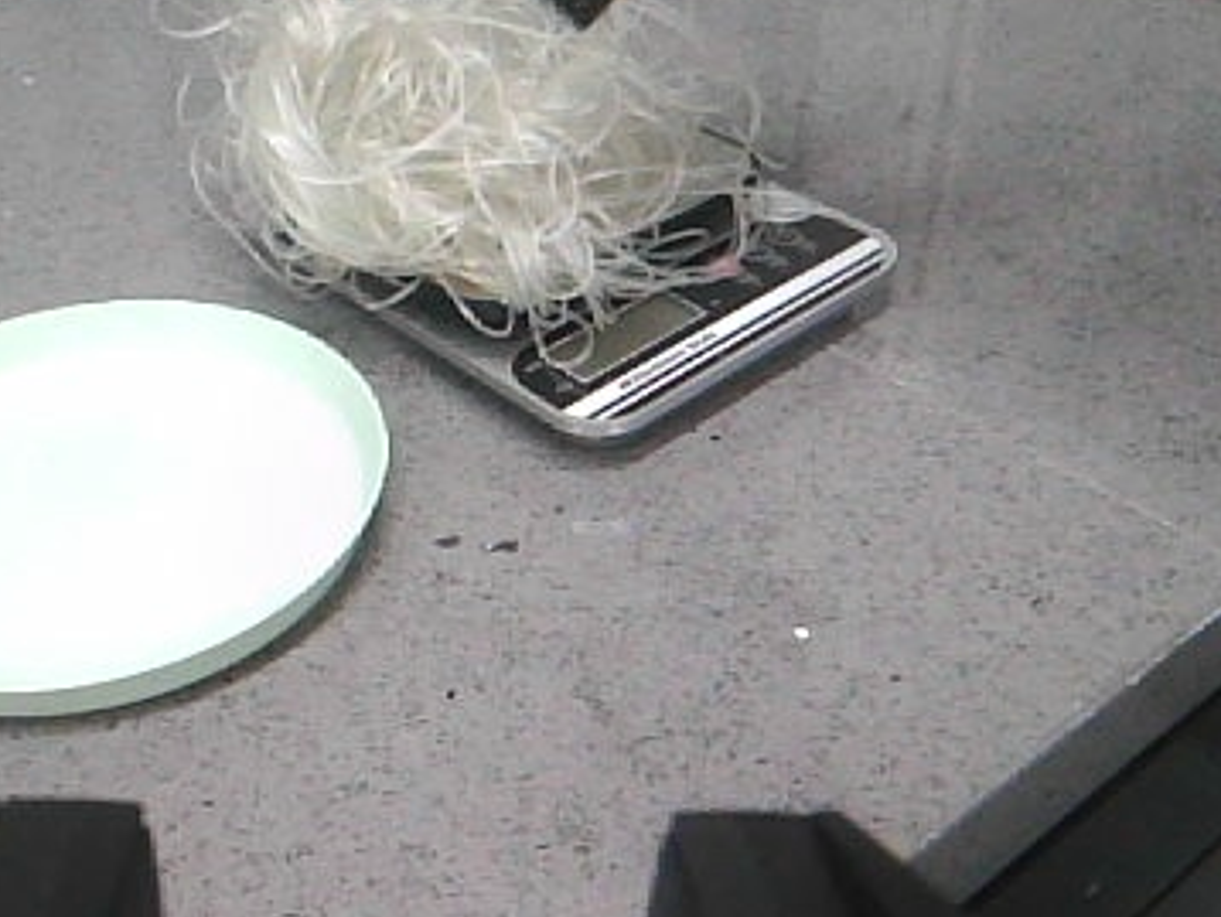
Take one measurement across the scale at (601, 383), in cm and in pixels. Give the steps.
True span ≈ 14.6 cm
Edges: (471, 377), (890, 268)
Apparent span = √((890 − 471)² + (377 − 268)²) = 433 px
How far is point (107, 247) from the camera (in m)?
0.636
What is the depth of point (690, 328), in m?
0.527
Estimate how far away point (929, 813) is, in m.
0.399
